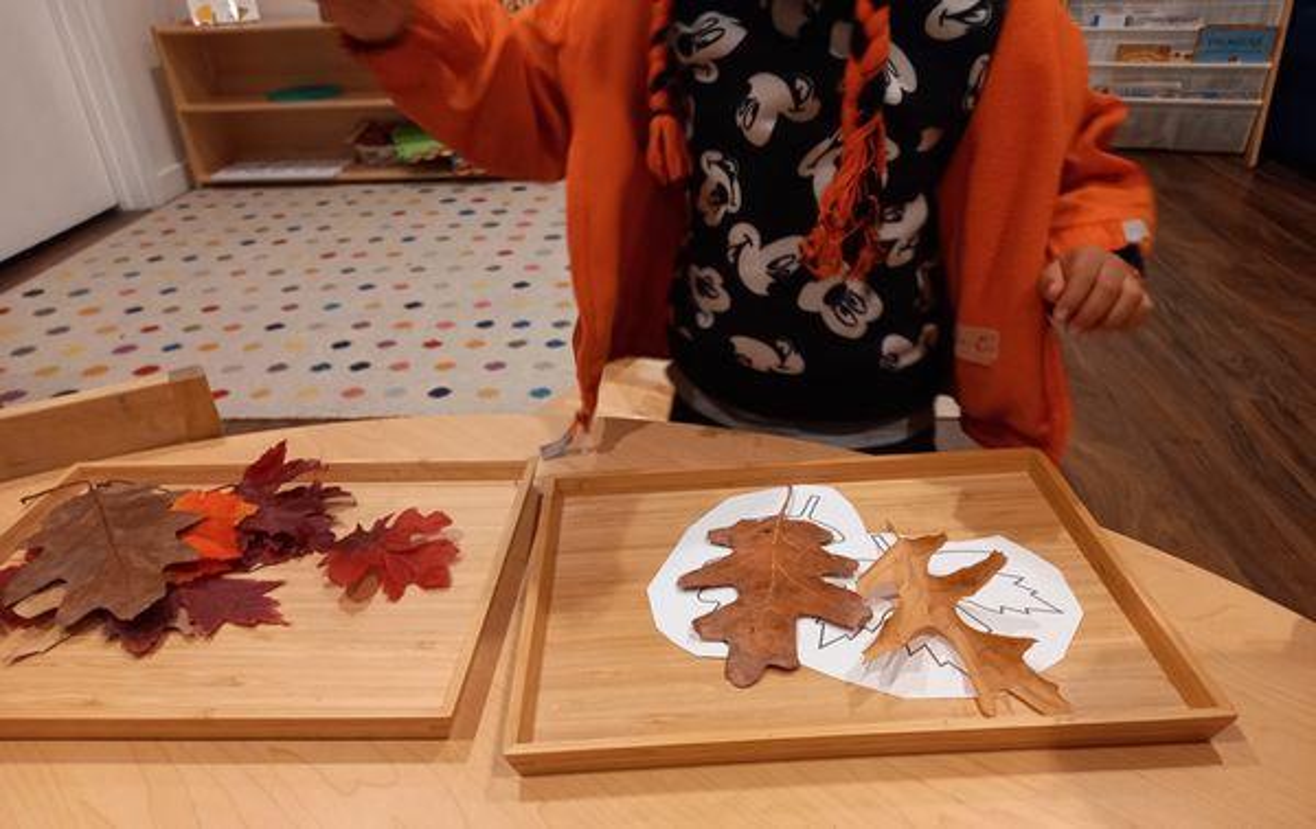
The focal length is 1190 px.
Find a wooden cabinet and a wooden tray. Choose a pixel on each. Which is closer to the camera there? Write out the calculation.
Wooden cabinet: pixel (264, 123), depth ≈ 339.9 cm
Wooden tray: pixel (821, 716), depth ≈ 60.9 cm
Comparison: 60.9 < 339.9
Closer: wooden tray
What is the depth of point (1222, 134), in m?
3.128
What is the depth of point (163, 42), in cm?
298.4
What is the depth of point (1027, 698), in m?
0.608
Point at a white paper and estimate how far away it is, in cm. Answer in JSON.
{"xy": [843, 650], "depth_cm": 64.4}
